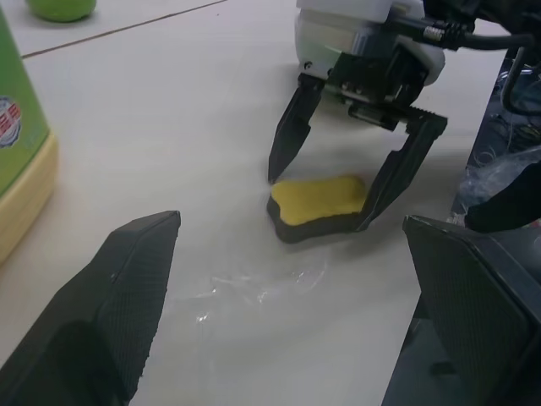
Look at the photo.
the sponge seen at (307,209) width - 3.5 centimetres.
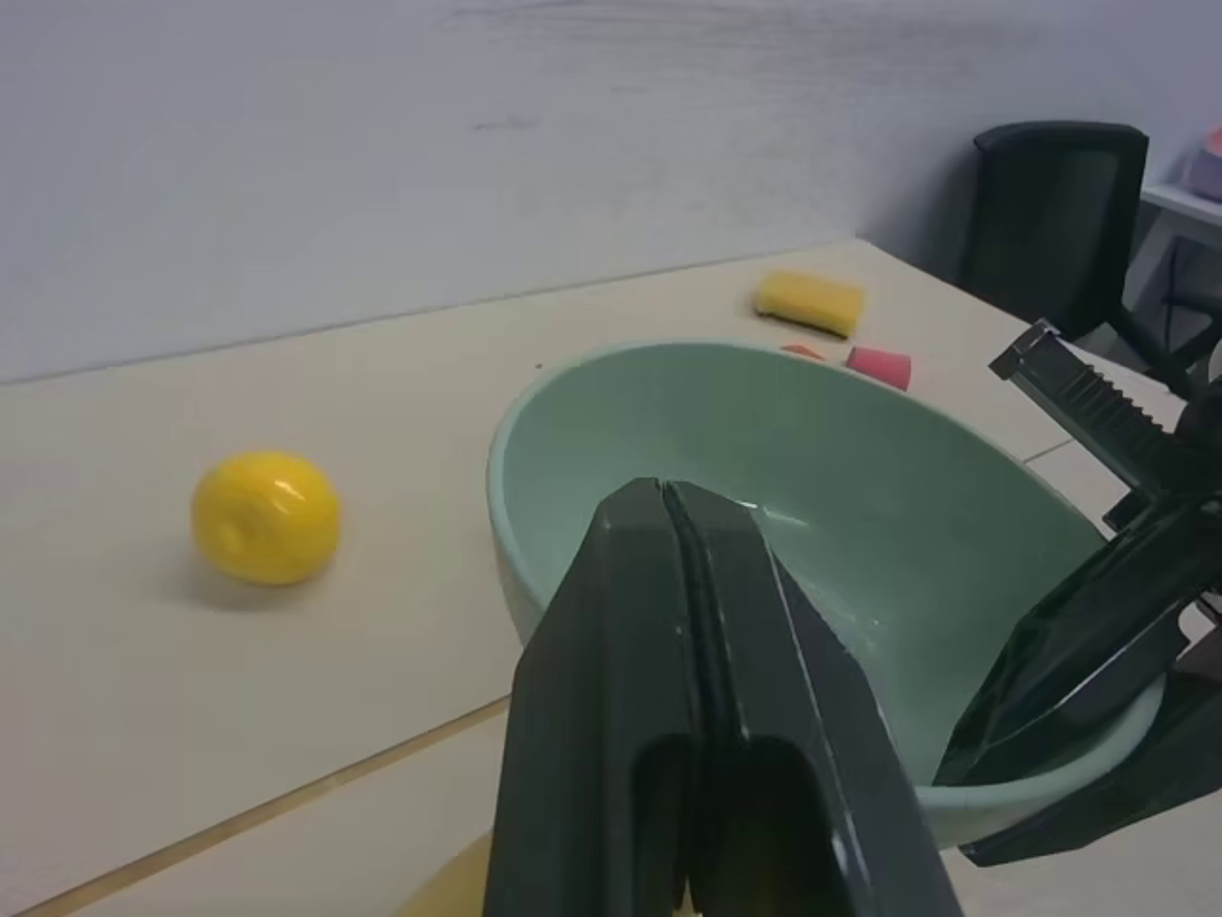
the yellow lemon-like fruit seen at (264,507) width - 6.2 centimetres.
